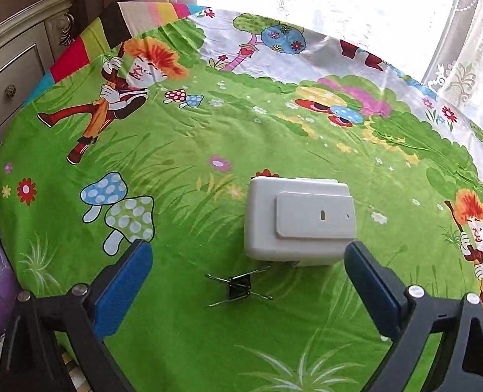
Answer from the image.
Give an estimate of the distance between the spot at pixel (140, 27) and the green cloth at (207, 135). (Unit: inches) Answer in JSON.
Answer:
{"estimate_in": 10.4}
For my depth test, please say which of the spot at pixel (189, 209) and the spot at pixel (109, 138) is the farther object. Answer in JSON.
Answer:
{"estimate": "spot at pixel (109, 138)"}
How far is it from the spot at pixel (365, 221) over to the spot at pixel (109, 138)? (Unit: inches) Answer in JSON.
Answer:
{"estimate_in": 12.5}
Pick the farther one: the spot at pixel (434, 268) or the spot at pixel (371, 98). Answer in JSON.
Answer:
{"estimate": "spot at pixel (371, 98)"}
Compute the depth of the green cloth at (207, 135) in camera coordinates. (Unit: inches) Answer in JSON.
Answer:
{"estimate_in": 10.7}
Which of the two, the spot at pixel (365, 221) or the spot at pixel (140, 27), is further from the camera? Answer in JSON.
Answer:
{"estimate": "spot at pixel (140, 27)"}
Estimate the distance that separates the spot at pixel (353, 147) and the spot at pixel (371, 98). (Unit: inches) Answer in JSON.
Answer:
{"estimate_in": 5.8}
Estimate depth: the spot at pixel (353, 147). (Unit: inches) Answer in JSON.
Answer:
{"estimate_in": 11.1}
